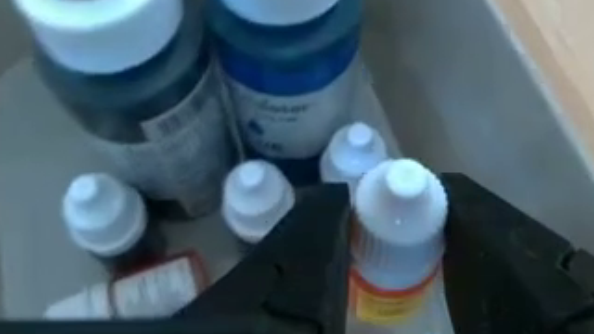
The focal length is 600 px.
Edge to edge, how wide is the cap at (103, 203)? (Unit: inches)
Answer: 0.8
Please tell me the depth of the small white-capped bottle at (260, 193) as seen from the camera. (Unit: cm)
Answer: 13.9
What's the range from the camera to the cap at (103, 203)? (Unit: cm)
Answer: 13.7
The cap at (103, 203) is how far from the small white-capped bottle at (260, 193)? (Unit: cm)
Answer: 3.6
